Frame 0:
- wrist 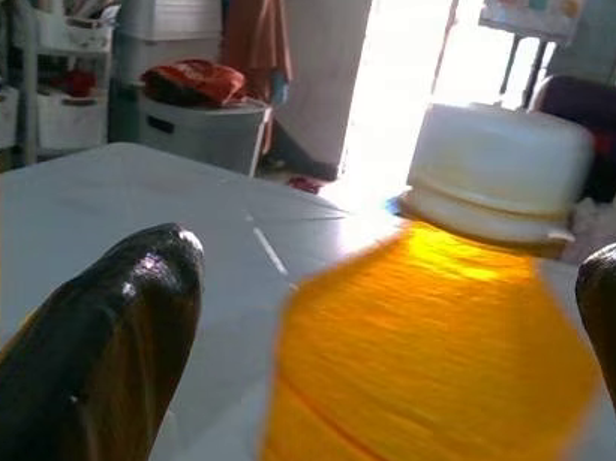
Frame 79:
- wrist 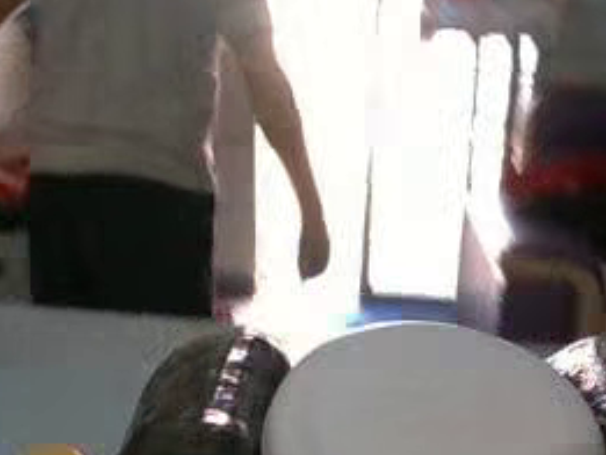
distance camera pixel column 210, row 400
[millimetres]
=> 74 mm
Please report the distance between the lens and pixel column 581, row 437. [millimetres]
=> 72 mm
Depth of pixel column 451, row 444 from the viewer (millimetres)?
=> 70 mm
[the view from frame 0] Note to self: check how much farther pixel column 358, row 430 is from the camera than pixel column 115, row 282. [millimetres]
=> 26 mm
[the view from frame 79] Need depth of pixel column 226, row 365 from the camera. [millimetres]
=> 80 mm
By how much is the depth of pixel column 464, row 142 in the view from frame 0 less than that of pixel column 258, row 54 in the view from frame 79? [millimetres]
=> 1338 mm
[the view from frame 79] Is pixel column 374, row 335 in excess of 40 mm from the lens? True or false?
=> True
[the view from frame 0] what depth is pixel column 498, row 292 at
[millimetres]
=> 94 mm
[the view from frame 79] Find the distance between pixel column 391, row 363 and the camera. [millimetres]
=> 80 mm
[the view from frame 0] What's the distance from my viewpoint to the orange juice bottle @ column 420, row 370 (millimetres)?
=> 95 mm
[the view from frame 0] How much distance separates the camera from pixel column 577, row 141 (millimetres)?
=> 89 mm
